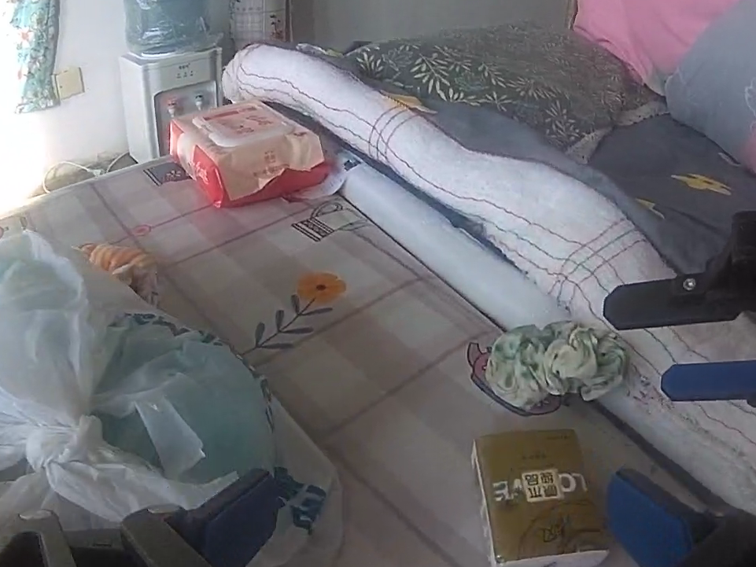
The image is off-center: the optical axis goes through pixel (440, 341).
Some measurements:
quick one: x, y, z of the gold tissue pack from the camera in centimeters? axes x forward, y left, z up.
[26.9, -4.5, -7.7]

